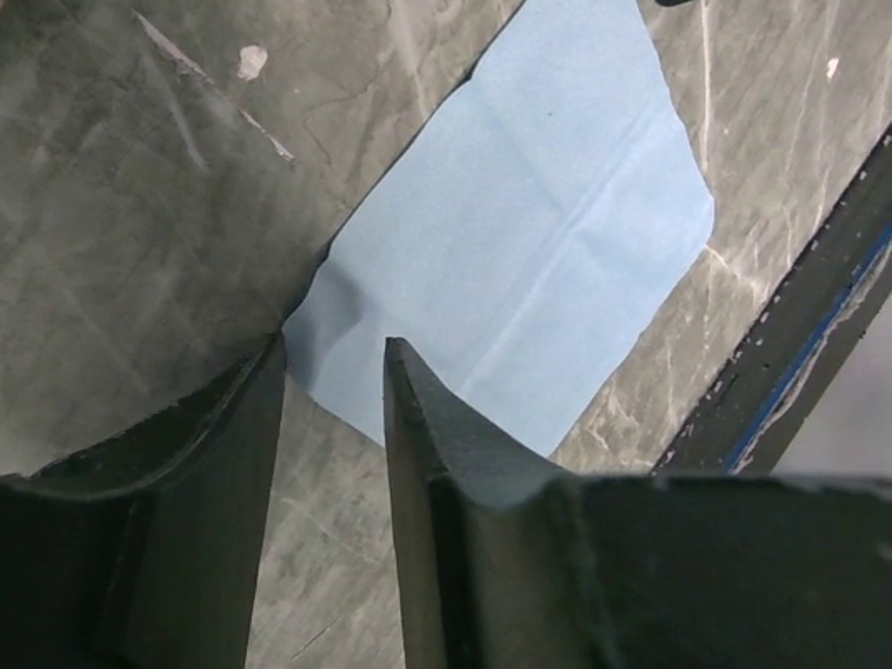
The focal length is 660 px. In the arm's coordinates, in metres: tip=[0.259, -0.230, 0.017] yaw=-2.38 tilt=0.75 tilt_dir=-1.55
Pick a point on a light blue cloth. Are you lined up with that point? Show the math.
Light blue cloth: at (546, 211)
Where the gripper would land, going straight down: (309, 333)
Offset right in the picture ≈ 0.077 m
Offset up in the picture ≈ 0.020 m
Picture right, in the arm's axes = (cos(yaw), sin(yaw)) = (cos(-2.38), sin(-2.38)) = (-0.724, -0.690)
Picture up, in the arm's axes = (-sin(yaw), cos(yaw)) = (0.690, -0.724)
Move = offset right × picture right + offset up × picture up = 0.077 × (-0.724, -0.690) + 0.020 × (0.690, -0.724) = (-0.042, -0.068) m
New position = tip + move = (0.259, -0.230) + (-0.042, -0.068) = (0.217, -0.298) m
Distance to move = √((-0.042)² + (-0.068)²) = 0.080 m
Lined up (within 0.02 m)? 0.080 ≥ 0.02, so no
